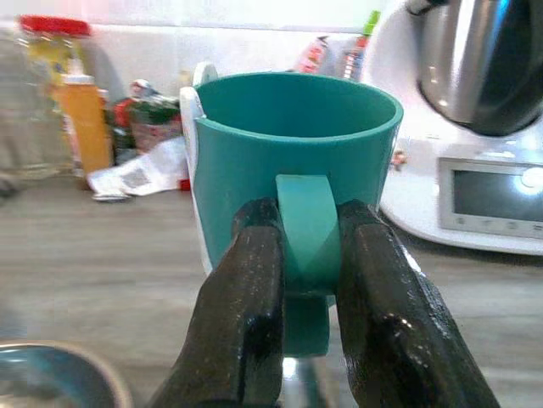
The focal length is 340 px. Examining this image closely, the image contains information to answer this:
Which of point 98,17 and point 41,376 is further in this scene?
point 98,17

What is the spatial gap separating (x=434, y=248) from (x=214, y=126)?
35.3 centimetres

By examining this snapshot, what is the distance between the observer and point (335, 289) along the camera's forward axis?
81 millimetres

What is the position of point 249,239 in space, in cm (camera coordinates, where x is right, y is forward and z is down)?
(-0.5, 7.2, 0.8)

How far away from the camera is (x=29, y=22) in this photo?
56.7cm

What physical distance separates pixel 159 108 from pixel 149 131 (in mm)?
40

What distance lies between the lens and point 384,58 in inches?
18.68

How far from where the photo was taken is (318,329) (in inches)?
3.60

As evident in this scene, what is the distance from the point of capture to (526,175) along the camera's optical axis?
381 millimetres

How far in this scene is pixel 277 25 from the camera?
0.633 m

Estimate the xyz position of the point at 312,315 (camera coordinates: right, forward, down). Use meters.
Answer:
(0.010, 0.089, 0.030)

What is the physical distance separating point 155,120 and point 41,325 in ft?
1.174

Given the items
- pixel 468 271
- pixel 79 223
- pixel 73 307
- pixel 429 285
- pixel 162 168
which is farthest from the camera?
pixel 162 168

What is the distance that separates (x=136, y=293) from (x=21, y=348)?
0.105 metres

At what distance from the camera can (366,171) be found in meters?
0.113

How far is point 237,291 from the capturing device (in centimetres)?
6.2

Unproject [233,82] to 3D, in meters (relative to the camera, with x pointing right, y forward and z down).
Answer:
(-0.019, 0.166, -0.055)

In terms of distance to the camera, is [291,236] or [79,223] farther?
[79,223]

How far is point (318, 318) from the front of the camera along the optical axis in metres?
0.090

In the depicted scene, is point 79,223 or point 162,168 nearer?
point 79,223

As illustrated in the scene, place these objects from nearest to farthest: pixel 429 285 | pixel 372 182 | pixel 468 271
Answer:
pixel 429 285 < pixel 372 182 < pixel 468 271

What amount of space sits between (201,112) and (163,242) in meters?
0.298

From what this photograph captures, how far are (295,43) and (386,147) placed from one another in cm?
58.1
